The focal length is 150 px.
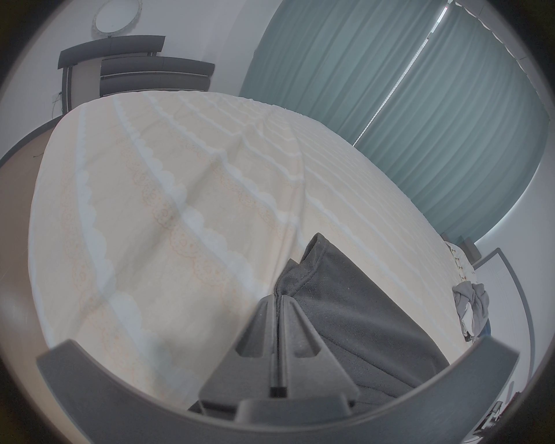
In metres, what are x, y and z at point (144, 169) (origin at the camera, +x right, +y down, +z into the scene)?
(-0.133, -0.053, 0.116)

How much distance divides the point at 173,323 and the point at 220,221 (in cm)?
8.4

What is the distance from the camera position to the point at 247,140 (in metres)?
0.24

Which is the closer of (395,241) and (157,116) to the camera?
(157,116)

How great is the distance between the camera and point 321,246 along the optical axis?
0.469ft

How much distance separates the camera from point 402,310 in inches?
5.62

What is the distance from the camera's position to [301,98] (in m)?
1.33

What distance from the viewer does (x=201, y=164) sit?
152mm

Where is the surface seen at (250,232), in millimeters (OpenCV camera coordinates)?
(-23, 9, 132)

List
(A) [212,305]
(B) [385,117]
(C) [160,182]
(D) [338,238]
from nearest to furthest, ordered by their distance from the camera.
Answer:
(A) [212,305]
(C) [160,182]
(D) [338,238]
(B) [385,117]

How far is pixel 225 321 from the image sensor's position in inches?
3.21

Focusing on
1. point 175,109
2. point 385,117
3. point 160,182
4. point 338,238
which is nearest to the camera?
point 160,182

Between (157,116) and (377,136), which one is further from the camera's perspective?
(377,136)

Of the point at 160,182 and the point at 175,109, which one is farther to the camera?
the point at 175,109

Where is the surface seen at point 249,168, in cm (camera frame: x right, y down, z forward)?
(-3.7, -7.0, 18.8)

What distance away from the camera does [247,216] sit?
141 millimetres

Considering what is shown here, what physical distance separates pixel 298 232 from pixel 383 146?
1.53 metres

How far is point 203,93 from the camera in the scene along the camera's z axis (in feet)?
1.08

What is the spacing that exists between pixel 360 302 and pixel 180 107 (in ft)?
1.49

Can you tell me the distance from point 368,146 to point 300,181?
4.750 ft

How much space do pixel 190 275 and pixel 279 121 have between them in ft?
1.65

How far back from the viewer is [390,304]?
0.14 metres

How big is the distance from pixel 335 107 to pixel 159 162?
1.66m
